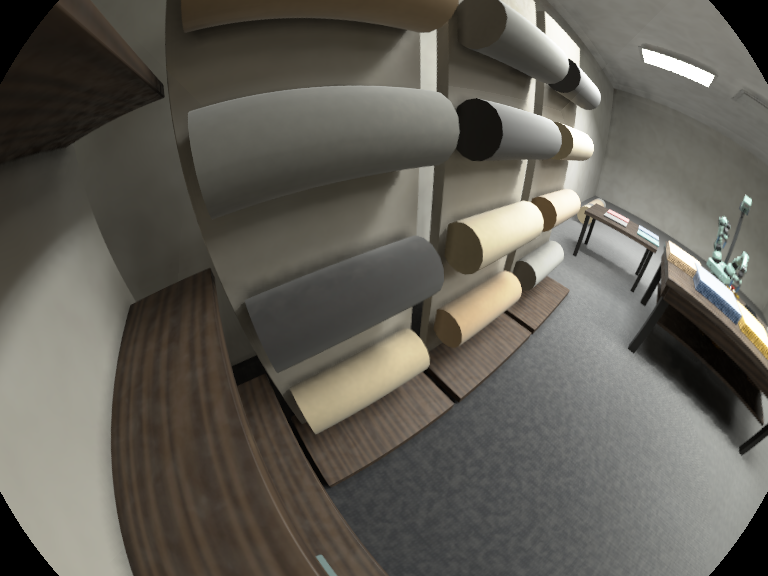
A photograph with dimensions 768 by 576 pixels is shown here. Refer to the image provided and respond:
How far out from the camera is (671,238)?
11.818 ft

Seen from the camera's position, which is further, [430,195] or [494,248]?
[430,195]

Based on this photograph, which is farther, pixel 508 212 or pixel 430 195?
pixel 430 195

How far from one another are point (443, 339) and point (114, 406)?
57.73 inches

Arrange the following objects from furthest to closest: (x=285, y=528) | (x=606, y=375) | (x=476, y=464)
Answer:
(x=606, y=375) → (x=476, y=464) → (x=285, y=528)

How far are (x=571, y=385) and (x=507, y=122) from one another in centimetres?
164.1

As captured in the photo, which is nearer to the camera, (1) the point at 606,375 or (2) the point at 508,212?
(2) the point at 508,212

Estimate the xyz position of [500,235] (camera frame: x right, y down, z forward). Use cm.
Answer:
(50.5, -22.7, 104.3)

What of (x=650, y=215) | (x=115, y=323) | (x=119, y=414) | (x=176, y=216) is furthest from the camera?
(x=650, y=215)

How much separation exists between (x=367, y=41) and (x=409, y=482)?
1.733 m

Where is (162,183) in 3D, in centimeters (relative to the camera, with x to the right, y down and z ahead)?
(-102.1, -48.2, 83.3)

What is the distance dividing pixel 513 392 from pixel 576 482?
28.40 inches

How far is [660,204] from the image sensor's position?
12.172 feet

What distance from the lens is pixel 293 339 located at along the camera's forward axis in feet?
2.116

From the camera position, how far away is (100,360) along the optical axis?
1.003ft

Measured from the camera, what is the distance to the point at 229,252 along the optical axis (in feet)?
2.026

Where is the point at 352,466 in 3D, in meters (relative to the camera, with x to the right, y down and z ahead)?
(-0.153, 0.867, 1.063)

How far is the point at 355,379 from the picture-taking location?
1035 mm

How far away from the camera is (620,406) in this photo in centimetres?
115.8

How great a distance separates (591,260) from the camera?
2.615 m

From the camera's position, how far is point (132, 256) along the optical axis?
34.38 inches

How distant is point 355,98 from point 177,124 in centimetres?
40.7

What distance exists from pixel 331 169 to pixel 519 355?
67.18 inches
